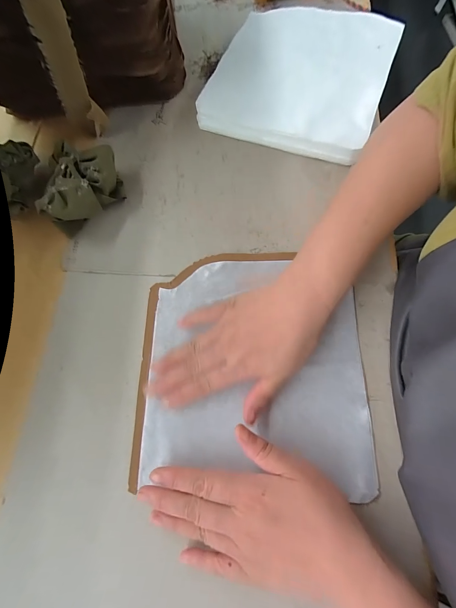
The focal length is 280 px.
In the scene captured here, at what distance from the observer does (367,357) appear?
277mm

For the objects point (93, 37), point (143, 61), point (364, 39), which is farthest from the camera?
point (364, 39)

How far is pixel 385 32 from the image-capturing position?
37.1 cm

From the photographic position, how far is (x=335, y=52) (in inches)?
14.43

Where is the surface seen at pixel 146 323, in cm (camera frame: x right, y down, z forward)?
(-8.7, 2.0, 29.7)

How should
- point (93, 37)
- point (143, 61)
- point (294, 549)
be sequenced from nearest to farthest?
1. point (294, 549)
2. point (93, 37)
3. point (143, 61)

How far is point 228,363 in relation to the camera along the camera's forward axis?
244mm

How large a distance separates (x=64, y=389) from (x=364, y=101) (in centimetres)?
47.1

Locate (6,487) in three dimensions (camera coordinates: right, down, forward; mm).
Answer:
(-202, 167, 254)

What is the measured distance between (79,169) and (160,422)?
11.02 inches

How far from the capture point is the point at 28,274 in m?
0.31

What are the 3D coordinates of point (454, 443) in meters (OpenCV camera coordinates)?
(0.124, 0.076, 0.153)

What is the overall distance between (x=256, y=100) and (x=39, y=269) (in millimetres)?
327

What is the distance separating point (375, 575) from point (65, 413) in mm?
280

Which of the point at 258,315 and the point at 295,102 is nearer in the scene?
the point at 258,315

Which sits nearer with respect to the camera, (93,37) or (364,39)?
(93,37)

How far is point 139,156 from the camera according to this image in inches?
14.18

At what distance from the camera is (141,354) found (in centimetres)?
28.6

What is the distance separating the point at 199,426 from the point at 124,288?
0.541 feet

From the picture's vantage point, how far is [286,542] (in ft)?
0.63

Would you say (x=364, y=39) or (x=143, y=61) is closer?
(x=143, y=61)

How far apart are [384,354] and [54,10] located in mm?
443

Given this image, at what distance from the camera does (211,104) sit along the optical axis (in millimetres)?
342
